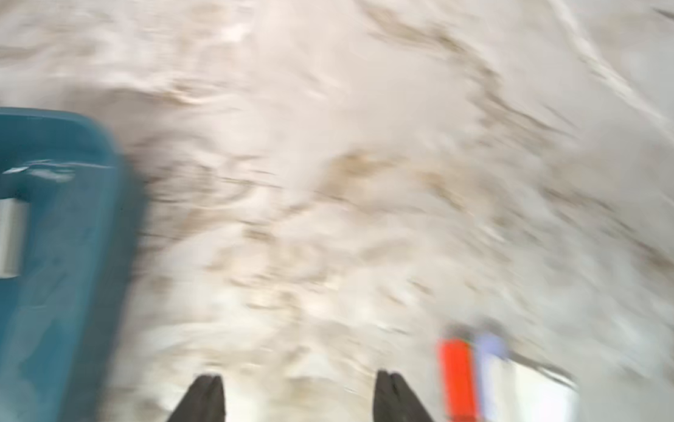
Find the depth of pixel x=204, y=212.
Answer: 31.2cm
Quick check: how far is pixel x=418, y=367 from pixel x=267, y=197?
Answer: 14.9cm
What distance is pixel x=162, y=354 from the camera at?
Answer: 29.2cm
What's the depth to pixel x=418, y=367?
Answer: 28.0cm
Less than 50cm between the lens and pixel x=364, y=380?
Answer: Yes
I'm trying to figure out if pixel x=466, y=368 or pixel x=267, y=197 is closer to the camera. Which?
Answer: Pixel x=466, y=368
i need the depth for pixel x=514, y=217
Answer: 29.4cm
